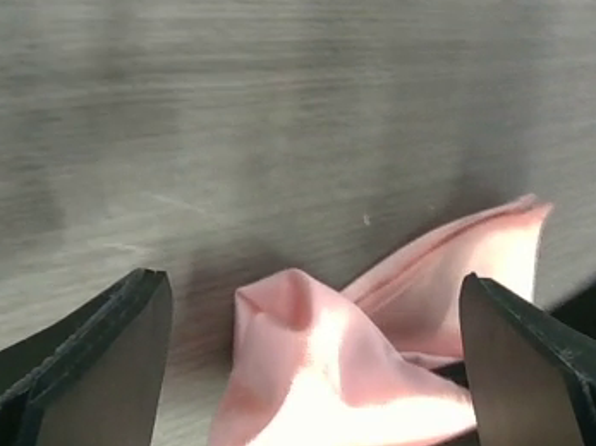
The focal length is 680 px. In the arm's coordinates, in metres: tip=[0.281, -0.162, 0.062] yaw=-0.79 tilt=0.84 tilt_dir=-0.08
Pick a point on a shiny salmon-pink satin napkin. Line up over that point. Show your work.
Shiny salmon-pink satin napkin: at (334, 391)
Going straight down, the gripper lands at: (192, 220)
Gap right in the picture ≈ 0.017 m
Gap up in the picture ≈ -0.042 m
Picture right, in the arm's axes = (cos(yaw), sin(yaw)) = (cos(-0.79), sin(-0.79)) = (0.704, -0.710)
Picture up, in the arm's axes = (-sin(yaw), cos(yaw)) = (0.710, 0.704)
Move = gap right × picture right + gap up × picture up = 0.017 × (0.704, -0.710) + (-0.042) × (0.710, 0.704) = (-0.018, -0.042) m
New position = tip + move = (0.281, -0.162) + (-0.018, -0.042) = (0.263, -0.204) m
Length of the move = √((-0.018)² + (-0.042)²) = 0.046 m
Lined up before moving (within 0.02 m)? 0.046 ≥ 0.02, so no
